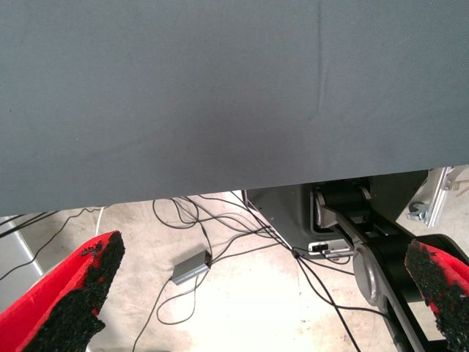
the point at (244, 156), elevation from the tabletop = 0 mm
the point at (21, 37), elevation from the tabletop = 0 mm
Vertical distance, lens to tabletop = 252 mm
